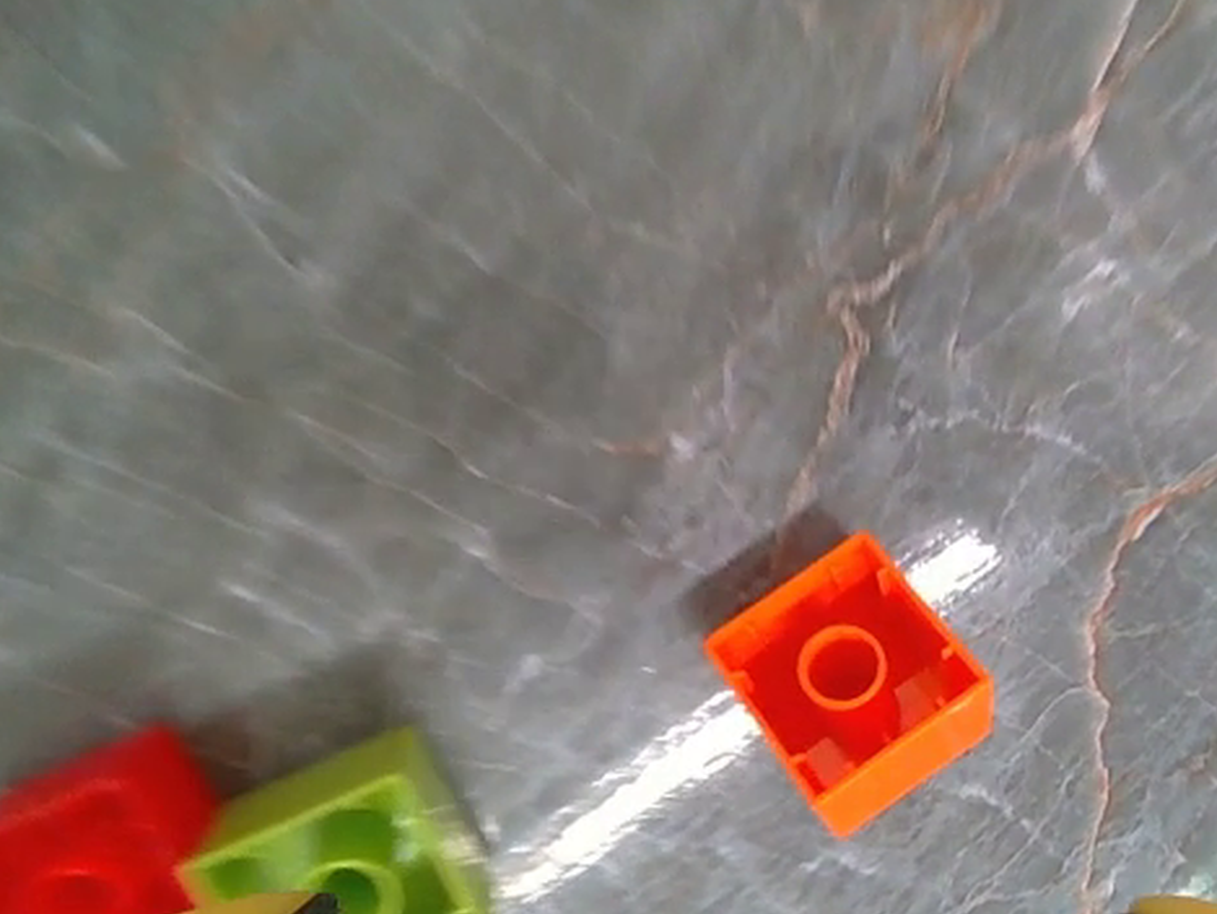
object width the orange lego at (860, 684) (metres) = 0.030
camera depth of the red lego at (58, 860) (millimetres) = 136
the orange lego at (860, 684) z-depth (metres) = 0.155
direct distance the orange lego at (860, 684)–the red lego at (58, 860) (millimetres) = 114
